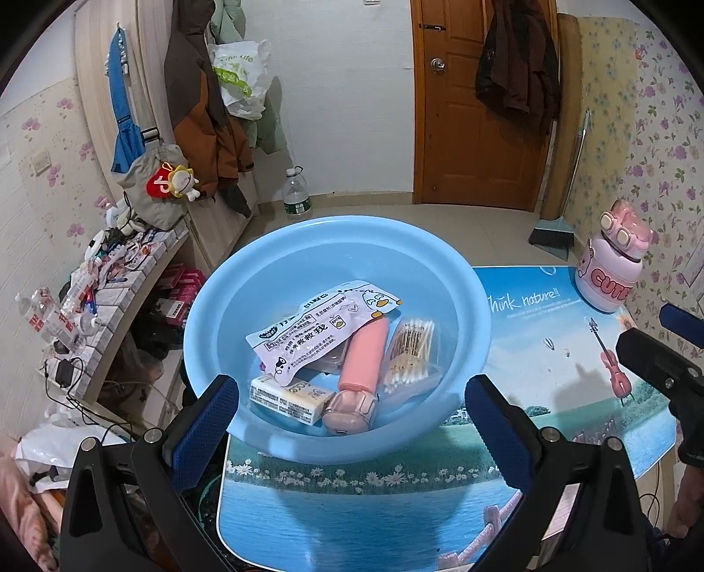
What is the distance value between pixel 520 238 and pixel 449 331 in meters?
1.465

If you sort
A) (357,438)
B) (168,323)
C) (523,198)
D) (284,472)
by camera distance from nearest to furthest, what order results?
(357,438)
(284,472)
(168,323)
(523,198)

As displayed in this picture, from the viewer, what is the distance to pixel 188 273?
1.026 meters

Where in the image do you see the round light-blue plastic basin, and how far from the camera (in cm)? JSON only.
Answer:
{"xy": [457, 281], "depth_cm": 22.7}

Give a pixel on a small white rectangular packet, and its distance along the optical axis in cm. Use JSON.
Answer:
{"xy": [286, 400], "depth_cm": 20.1}

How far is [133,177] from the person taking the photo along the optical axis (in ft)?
2.066

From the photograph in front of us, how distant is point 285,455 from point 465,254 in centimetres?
130.7

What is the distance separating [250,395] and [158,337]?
2.799ft

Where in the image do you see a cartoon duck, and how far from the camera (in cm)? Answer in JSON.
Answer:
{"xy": [321, 330], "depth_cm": 24.8}

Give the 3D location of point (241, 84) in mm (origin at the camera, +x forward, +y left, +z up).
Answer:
(685, 397, 773)

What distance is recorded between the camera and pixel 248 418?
6.06 inches

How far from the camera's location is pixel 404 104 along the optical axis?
1163 millimetres

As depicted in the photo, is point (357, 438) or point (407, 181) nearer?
point (357, 438)

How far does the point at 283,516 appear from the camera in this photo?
0.556 ft

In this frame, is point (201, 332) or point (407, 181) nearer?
point (201, 332)

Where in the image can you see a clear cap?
(350, 412)

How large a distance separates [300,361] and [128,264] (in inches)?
33.52

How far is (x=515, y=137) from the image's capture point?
3.865 feet

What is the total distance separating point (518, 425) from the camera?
6.6 cm

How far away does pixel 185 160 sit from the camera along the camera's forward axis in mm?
726

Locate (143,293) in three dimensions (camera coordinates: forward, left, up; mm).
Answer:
(683, 668, 19)
